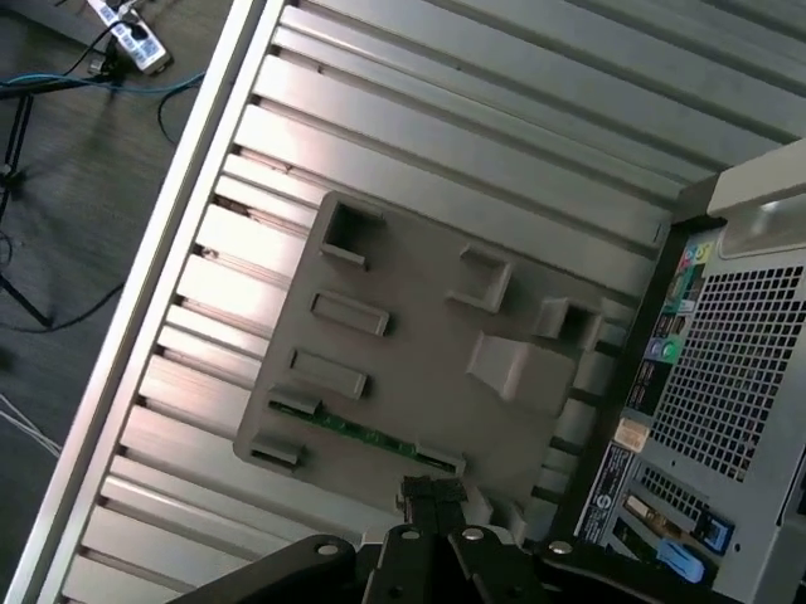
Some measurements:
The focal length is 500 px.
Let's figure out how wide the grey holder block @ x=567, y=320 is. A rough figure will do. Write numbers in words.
forty-three millimetres
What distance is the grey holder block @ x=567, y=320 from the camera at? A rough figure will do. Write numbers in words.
three hundred fifty-one millimetres
